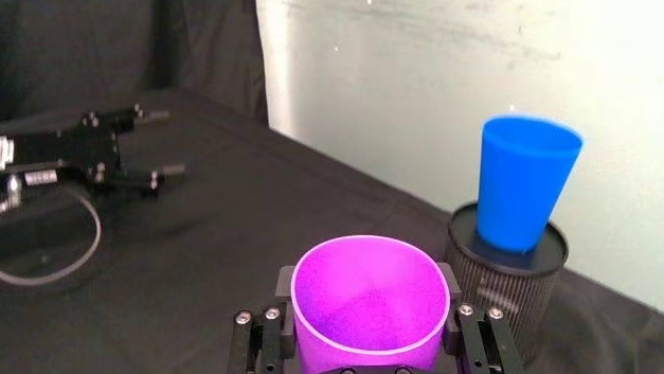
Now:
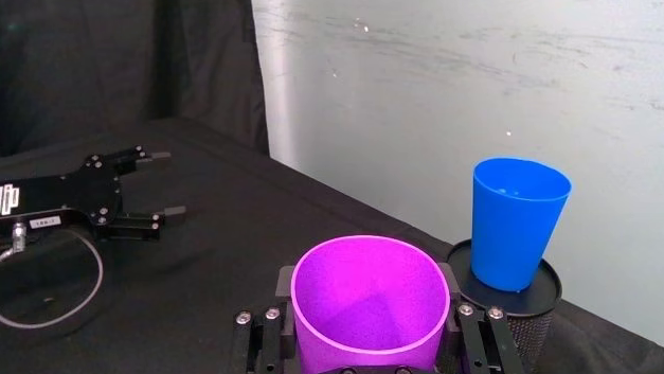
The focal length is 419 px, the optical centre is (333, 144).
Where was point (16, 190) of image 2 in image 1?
[10, 143]
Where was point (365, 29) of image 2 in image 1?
[369, 0]
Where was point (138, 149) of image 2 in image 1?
[136, 108]
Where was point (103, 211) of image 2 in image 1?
[100, 167]
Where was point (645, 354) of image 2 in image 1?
[646, 320]
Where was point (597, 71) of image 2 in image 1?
[605, 43]
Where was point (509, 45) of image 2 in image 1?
[516, 16]
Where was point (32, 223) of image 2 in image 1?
[27, 176]
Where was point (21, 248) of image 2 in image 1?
[17, 203]
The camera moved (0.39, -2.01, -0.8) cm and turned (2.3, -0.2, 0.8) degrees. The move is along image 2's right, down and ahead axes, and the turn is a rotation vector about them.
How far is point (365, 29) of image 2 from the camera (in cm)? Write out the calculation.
In image 1: (369, 0)
Lens distortion: small
With the camera's turn undone = (369, 0) rotated by (-2.3, 0.2, -0.8) degrees = (368, 18)
Parallax in y = 18 − 29 = -11 px
Pixels from centre = 18 − 144 = -126 px
Depth = (focal length × move down − pixels from centre × move ahead) ÷ parallax = (419 × (-2.01) − (-126) × (-0.8)) ÷ (-11) = (-842.19 − 100.8) ÷ (-11) = -942.99 ÷ (-11) = 85.7 cm
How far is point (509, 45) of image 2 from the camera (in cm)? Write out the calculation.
In image 1: (516, 16)
Lens distortion: small
With the camera's turn undone = (516, 16) rotated by (-2.3, 0.2, -0.8) degrees = (514, 31)
Parallax in y = 31 − 45 = -14 px
Pixels from centre = 31 − 144 = -113 px
Depth = (focal length × move down − pixels from centre × move ahead) ÷ parallax = (419 × (-2.01) − (-113) × (-0.8)) ÷ (-14) = (-842.19 − 90.4) ÷ (-14) = -932.59 ÷ (-14) = 66.6 cm
